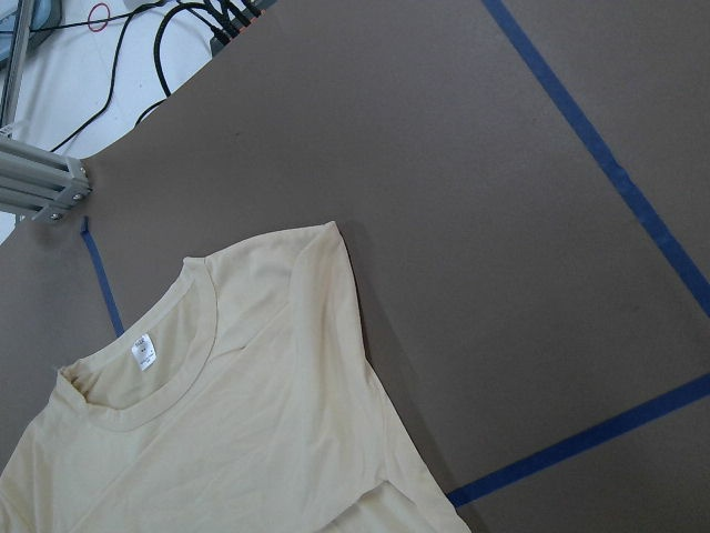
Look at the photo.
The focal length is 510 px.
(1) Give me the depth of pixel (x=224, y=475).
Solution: about 15.4 in
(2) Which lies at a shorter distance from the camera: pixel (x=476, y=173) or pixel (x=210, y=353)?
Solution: pixel (x=476, y=173)
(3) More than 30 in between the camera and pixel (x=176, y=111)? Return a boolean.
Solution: false
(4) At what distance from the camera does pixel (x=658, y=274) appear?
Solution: about 11.6 in
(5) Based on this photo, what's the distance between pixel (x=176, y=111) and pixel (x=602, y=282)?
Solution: about 14.9 in
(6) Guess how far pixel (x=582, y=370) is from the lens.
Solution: about 12.0 in
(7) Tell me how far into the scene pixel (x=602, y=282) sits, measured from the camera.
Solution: about 12.0 in
